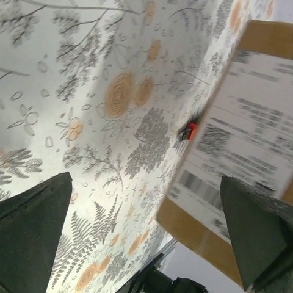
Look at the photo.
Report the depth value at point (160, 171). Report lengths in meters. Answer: 0.41 meters
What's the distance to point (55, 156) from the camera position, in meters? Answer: 0.18 meters
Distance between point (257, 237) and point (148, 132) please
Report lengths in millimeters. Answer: 212 millimeters
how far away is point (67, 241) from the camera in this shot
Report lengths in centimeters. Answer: 25 centimeters
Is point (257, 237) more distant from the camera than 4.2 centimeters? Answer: yes
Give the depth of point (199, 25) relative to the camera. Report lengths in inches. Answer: 12 inches
